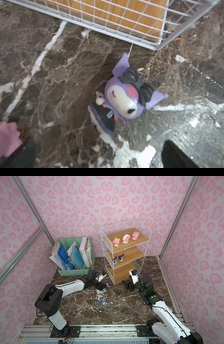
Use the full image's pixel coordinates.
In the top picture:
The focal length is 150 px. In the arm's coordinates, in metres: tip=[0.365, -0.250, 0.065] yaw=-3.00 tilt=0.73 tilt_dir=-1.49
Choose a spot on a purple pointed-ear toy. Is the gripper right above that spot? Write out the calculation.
Purple pointed-ear toy: at (125, 99)
Where the gripper would land: (95, 133)
Offset right in the image: about 0.023 m
Offset up in the image: about 0.029 m
Image right, in the arm's axes = (cos(yaw), sin(yaw)) = (cos(-3.00), sin(-3.00)) = (-0.990, -0.141)
Image up, in the arm's axes = (-sin(yaw), cos(yaw)) = (0.141, -0.990)
Move = offset right * image right + offset up * image up = 0.023 * (-0.990, -0.141) + 0.029 * (0.141, -0.990) = (-0.019, -0.032) m
Target = tip + move = (0.365, -0.250) + (-0.019, -0.032) = (0.346, -0.282) m
Length of the move = sqrt((-0.019)^2 + (-0.032)^2) = 0.037 m
Lined up (within 0.02 m)? 0.037 >= 0.02, so no
